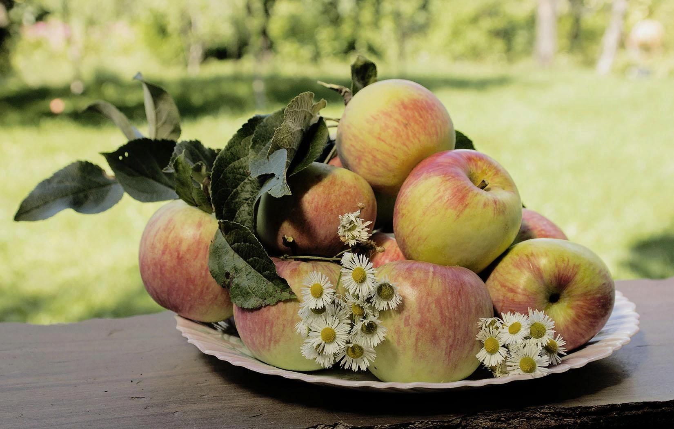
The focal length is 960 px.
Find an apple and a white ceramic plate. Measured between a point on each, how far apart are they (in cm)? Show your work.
Apple: pixel (392, 134), depth ≈ 56.1 cm
White ceramic plate: pixel (350, 379), depth ≈ 52.9 cm
Offset in the image plane ≈ 13.9 cm
Depth offset = 56.1 − 52.9 = 3.2 cm
Total distance = √(offset in the image plane² + depth offset²) = √(13.9² + 3.2²) = 14.3 cm
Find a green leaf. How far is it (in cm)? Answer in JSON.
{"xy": [235, 177], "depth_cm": 55.8}
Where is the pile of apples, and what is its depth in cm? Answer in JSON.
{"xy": [423, 251], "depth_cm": 53.4}
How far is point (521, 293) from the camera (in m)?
0.537
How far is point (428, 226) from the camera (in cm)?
52.8
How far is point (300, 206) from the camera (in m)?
0.546
